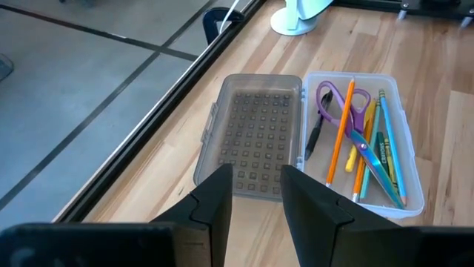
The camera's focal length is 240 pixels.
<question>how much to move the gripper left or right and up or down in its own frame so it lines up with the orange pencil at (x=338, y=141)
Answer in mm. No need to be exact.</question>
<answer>Right 126 mm; down 63 mm</answer>
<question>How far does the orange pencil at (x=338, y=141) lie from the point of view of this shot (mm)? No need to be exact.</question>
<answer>328 mm</answer>
